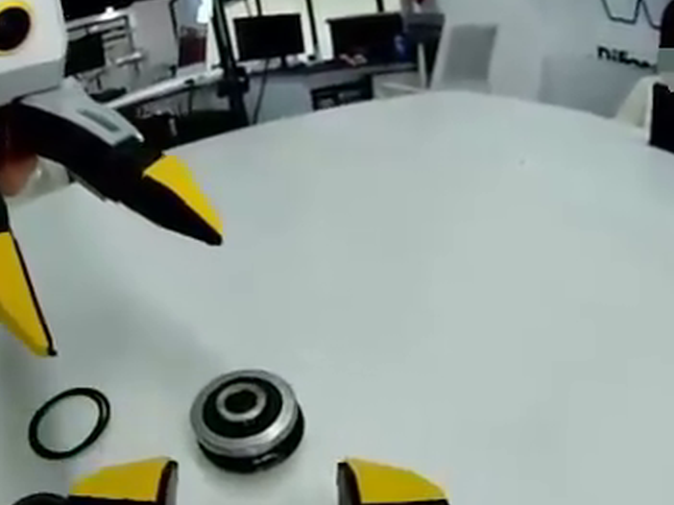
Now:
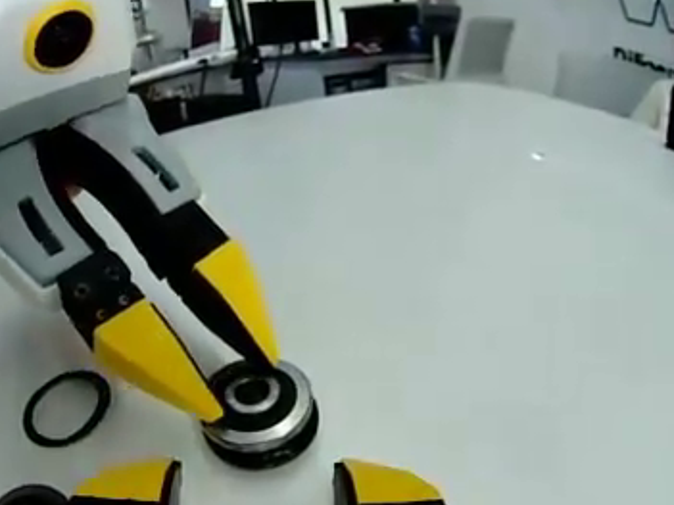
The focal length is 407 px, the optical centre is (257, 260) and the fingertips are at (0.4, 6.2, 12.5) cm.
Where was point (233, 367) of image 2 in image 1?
[223, 379]
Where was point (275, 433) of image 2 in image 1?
[263, 438]
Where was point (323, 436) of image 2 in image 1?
[307, 442]
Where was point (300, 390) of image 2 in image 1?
[285, 398]
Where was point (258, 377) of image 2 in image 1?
[246, 387]
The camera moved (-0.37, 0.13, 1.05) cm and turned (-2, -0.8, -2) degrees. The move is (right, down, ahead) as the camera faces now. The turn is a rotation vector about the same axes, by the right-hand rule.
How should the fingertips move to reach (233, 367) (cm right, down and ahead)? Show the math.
In image 1: (223, 379)
Lens distortion: small
With the camera's turn undone = (223, 379) rotated by (2, 0.8, 2) degrees = (225, 362)
Disparity in x = 225 - 233 = -8 px, too small to triangulate
Estimated depth: about 15.0 cm
Right of the camera: about -0.9 cm
Down from the camera: about 4.1 cm
From the fingertips = (right, down, depth) - fingertips = (-0.9, 4.1, 15.0) - (0.4, 6.2, 12.5) = (-1.3, -2.1, 2.5) cm
Between the fingers? no
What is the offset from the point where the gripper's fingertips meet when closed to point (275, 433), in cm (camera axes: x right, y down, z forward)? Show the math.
In image 1: (263, 438)
Lens distortion: too large to triangulate
Estimated depth: about 12.4 cm
Right of the camera: about 0.6 cm
Down from the camera: about 5.6 cm
From the fingertips = (right, down, depth) - fingertips = (0.6, 5.6, 12.4) - (0.4, 6.2, 12.5) = (0.2, -0.6, -0.1) cm
Between the fingers? yes
